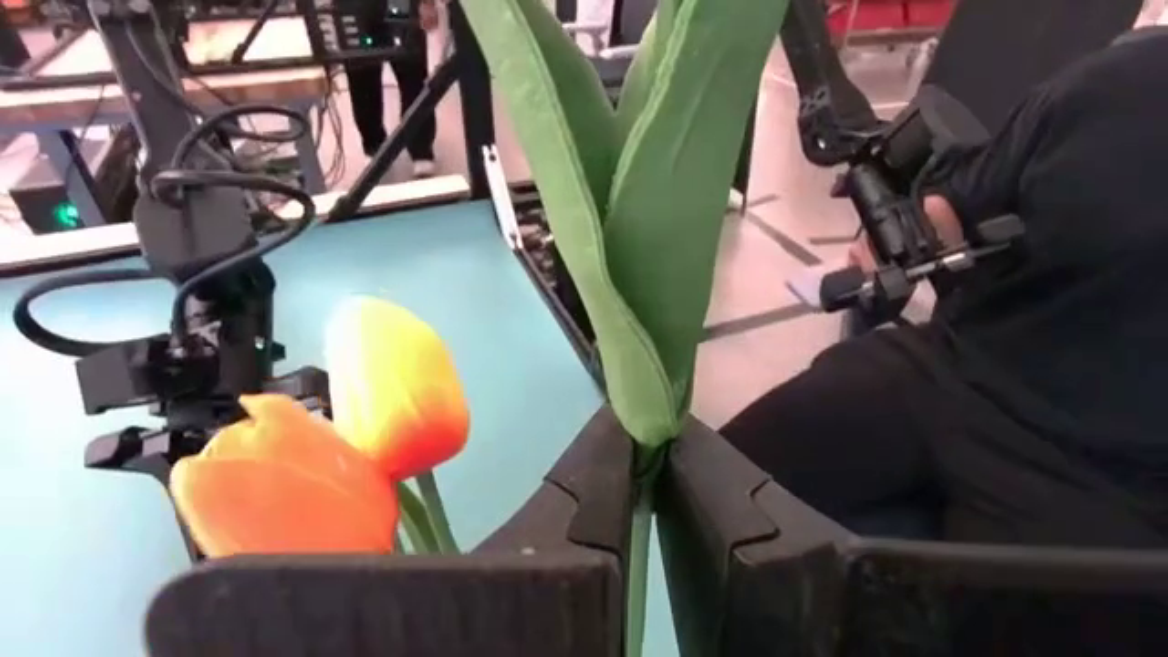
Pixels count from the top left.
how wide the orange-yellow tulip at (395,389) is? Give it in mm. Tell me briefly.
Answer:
Looks like 29 millimetres.
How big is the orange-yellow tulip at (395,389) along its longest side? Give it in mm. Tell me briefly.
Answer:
It comes to about 45 millimetres.
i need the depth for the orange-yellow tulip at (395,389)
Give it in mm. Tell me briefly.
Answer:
135 millimetres from the camera.
